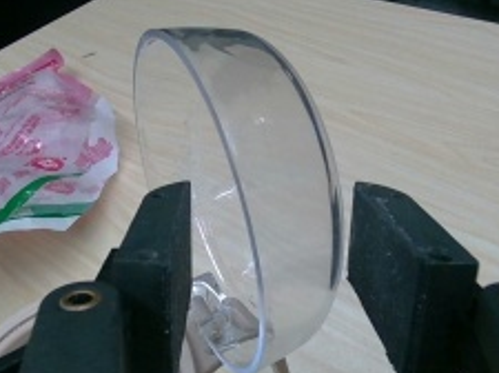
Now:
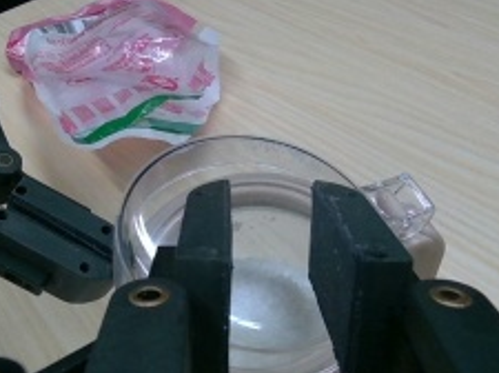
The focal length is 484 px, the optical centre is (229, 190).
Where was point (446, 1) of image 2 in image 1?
[344, 35]
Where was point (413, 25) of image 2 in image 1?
[311, 65]
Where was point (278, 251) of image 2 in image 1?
out of view
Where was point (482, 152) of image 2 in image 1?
hidden
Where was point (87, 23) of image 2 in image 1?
out of view
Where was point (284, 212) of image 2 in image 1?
hidden
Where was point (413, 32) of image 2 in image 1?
[311, 72]
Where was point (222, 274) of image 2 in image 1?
on the gripper
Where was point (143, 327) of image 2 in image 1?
on the gripper
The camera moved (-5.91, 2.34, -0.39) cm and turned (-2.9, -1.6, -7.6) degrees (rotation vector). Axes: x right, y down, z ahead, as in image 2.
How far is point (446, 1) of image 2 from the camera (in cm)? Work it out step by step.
Match in image 1: (344, 35)
Lens distortion: small
Corrected for the turn = (344, 35) rotated by (2.9, 1.6, 7.6) degrees = (382, 24)
Shift in x = 382 − 446 = -64 px
Pixels from centre = 382 − 229 = 153 px
Depth = (focal length × move right − pixels from centre × move ahead) ÷ shift = (484 × (-5.91) − 153 × (-0.39)) ÷ (-64) = (-2860.44 − (-59.67)) ÷ (-64) = -2800.77 ÷ (-64) = 43.8 cm
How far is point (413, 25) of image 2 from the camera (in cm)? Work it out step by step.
Match in image 1: (311, 65)
Lens distortion: small
Corrected for the turn = (311, 65) rotated by (2.9, 1.6, 7.6) degrees = (344, 51)
Shift in x = 344 − 413 = -69 px
Pixels from centre = 344 − 229 = 115 px
Depth = (focal length × move right − pixels from centre × move ahead) ÷ shift = (484 × (-5.91) − 115 × (-0.39)) ÷ (-69) = (-2860.44 − (-44.85)) ÷ (-69) = -2815.59 ÷ (-69) = 40.8 cm
